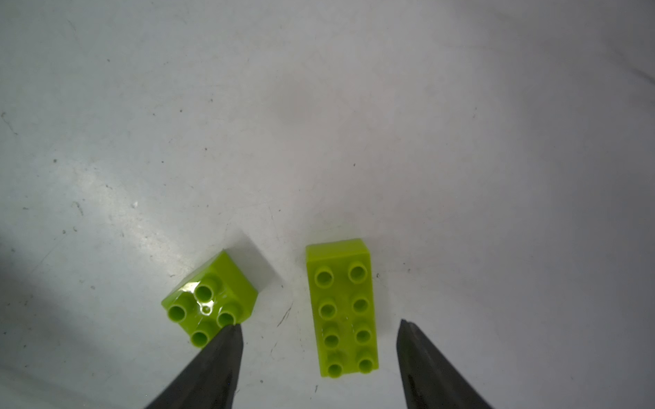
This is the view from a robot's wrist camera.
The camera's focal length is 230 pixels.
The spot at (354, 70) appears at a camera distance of 5 inches.
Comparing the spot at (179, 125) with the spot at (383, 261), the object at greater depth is the spot at (383, 261).
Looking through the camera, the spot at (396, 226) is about 5 inches away.
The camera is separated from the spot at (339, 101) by 5 inches.
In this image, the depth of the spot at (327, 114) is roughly 5 inches.
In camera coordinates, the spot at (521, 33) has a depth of 5 inches.
